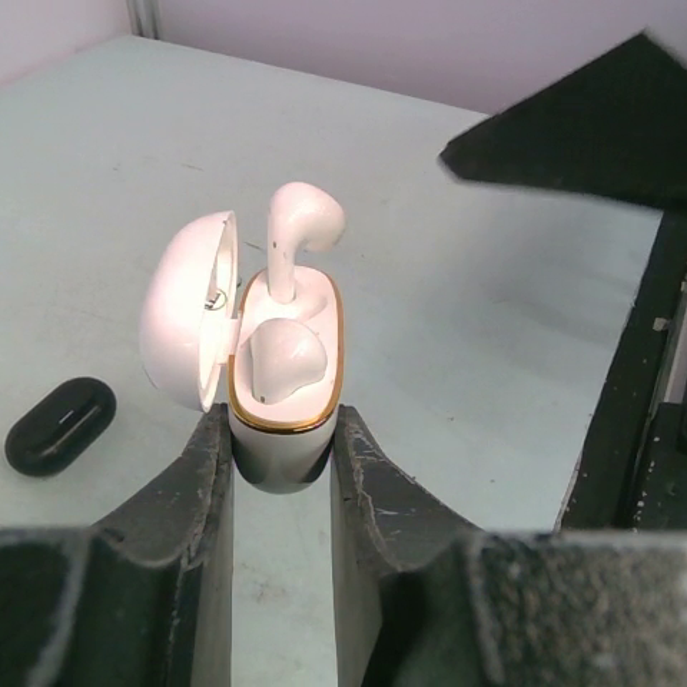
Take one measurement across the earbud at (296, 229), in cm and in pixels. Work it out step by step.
True size ≈ 2.2 cm
Opposite edges: (267, 268), (325, 192)
Size in pixels = sqrt((325 - 267)^2 + (268 - 192)^2) = 96 px
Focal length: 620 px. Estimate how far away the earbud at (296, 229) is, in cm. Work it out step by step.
Distance = focal length * true size / size in pixels = 620 * 2.2 / 96 = 14.2 cm
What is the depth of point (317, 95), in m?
0.681
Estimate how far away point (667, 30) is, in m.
0.559
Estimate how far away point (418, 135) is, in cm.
61.3
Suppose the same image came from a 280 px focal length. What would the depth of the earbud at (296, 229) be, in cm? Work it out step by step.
Distance = focal length * true size / size in pixels = 280 * 2.2 / 96 = 6.4 cm
